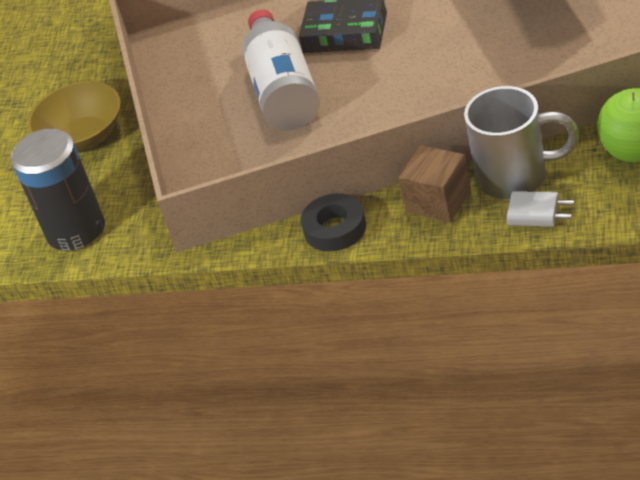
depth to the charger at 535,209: 158 cm
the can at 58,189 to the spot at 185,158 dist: 18 cm
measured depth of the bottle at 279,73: 172 cm
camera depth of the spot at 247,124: 177 cm
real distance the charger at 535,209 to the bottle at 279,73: 33 cm
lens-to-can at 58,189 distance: 162 cm
